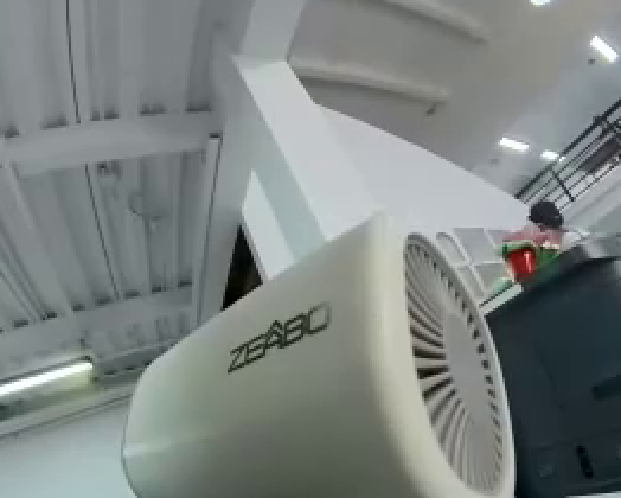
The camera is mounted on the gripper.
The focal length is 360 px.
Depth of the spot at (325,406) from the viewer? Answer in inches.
2.2 in

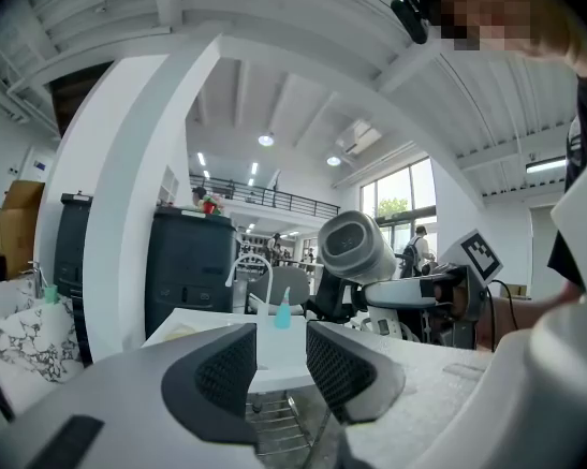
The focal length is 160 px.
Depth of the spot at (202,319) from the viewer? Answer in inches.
25.8 in

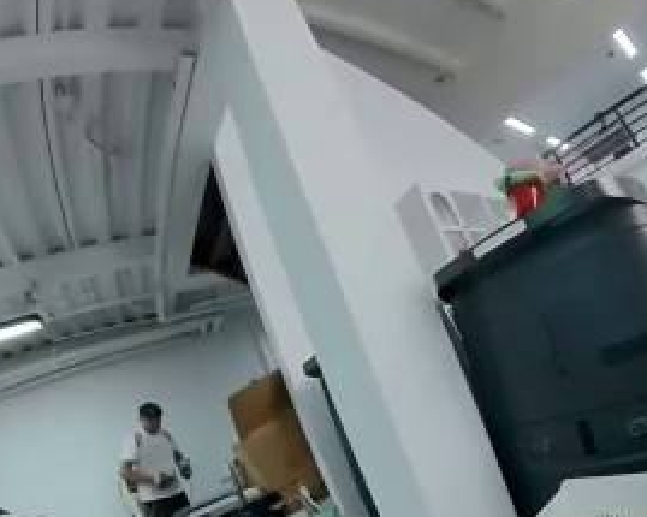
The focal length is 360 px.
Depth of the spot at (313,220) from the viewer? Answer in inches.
32.4 in

